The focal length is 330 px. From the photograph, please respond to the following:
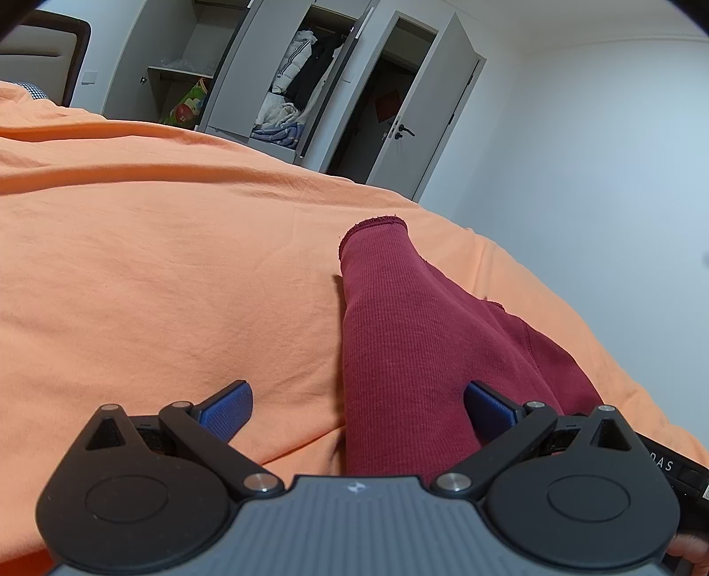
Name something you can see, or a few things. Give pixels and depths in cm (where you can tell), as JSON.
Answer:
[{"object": "open door", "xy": [421, 120], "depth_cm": 210.8}, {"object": "dark red knit garment", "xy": [412, 346]}, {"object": "open grey wardrobe", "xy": [284, 89], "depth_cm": 220.7}, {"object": "orange bedsheet", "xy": [155, 266], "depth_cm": 17.6}]

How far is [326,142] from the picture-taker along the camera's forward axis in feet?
7.96

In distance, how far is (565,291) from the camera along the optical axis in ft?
5.01

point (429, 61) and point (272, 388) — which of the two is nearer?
point (272, 388)

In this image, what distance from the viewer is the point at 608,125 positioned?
128.5 centimetres

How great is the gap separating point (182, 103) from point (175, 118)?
14.3cm

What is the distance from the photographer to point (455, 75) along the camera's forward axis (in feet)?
6.75

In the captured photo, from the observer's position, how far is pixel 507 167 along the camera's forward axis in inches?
87.03

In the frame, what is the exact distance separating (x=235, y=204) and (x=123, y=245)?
0.15 m

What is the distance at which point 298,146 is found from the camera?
7.764 ft

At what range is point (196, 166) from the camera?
319 mm

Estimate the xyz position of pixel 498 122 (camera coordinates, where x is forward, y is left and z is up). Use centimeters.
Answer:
(240.6, -119.4, 157.2)

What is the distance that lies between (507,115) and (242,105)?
217.3cm

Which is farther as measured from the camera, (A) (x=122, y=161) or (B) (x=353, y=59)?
(B) (x=353, y=59)

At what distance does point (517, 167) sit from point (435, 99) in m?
0.78

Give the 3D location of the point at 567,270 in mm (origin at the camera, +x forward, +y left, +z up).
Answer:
(1534, -1105, 174)

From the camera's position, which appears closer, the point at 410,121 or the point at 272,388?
the point at 272,388

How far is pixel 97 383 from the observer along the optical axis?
0.323 ft
